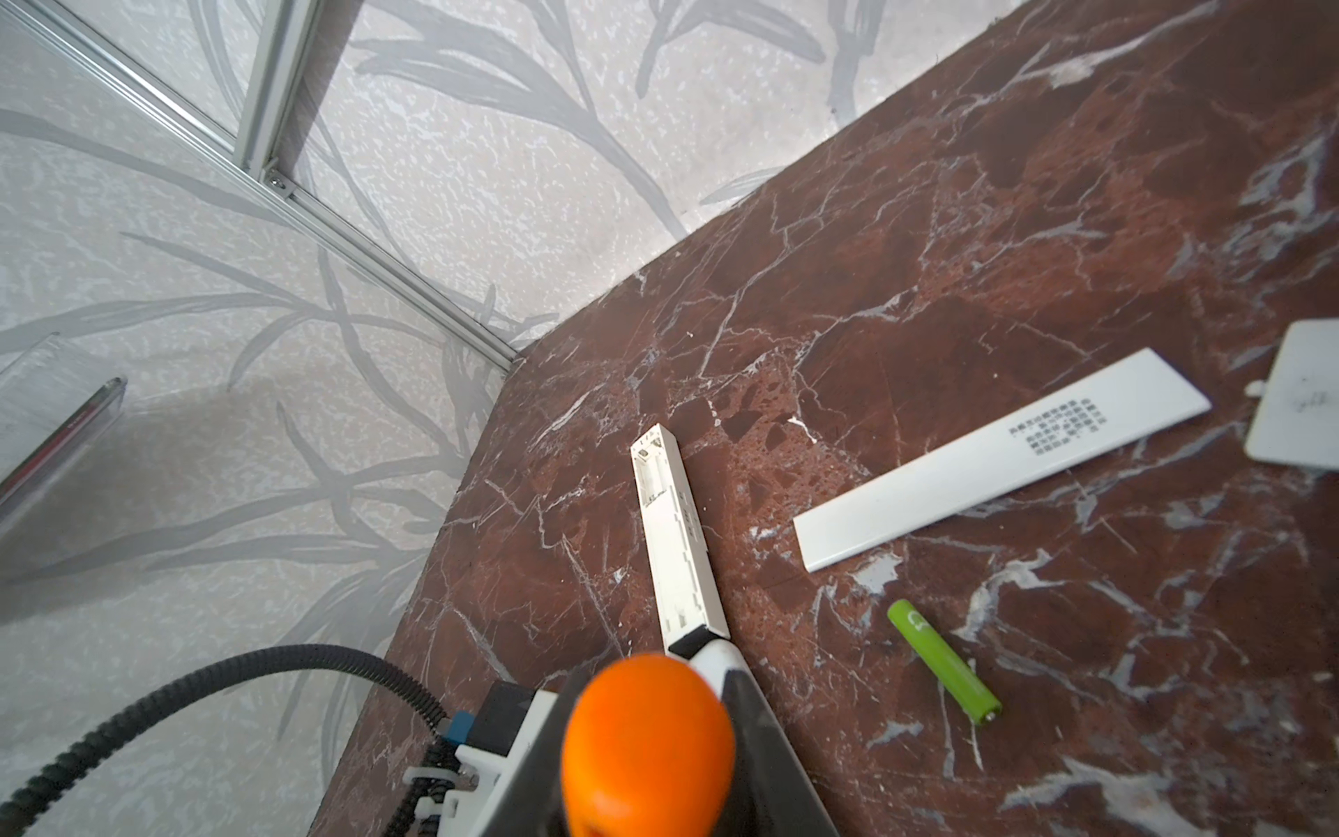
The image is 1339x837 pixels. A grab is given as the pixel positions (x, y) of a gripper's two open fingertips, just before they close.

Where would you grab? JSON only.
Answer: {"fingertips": [[908, 687], [978, 628]]}

